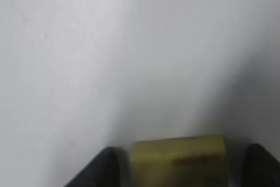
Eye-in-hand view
Question: Up-down offset from the TCP line to the small yellow-tan rectangular eraser near <180, 171>, per the wrist camera? [cm] Roughly is fine.
Answer: Up 1 cm

